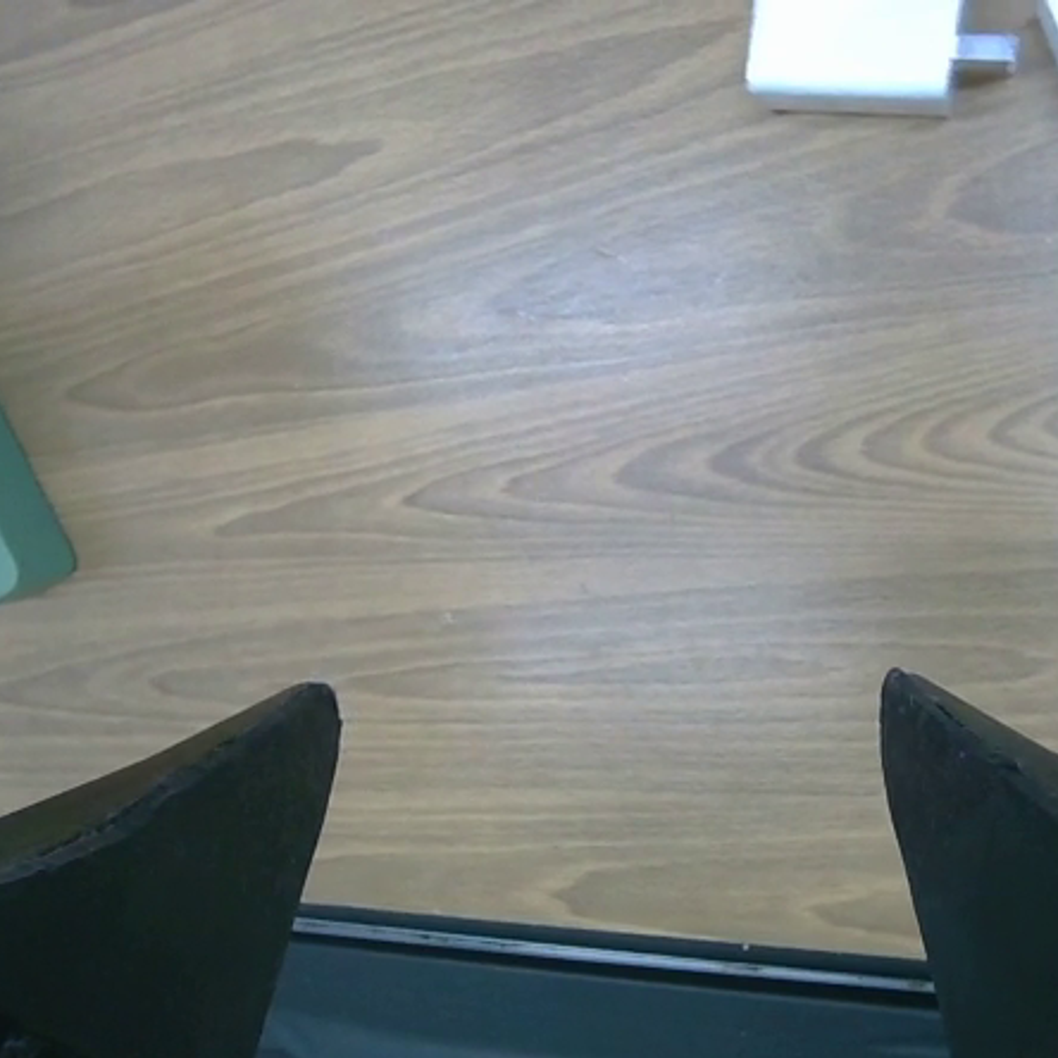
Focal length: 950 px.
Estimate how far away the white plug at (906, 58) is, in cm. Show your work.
Physical span ≈ 7.2 cm
Edge pixels: (747, 58), (1016, 58)
Span in pixels = 1016 - 747 = 269 px
Distance = focal length · physical span / span in pixels = 950 · 7.2 / 269 = 25.4 cm
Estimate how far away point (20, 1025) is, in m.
0.074
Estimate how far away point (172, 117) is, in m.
0.364
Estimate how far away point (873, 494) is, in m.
0.308
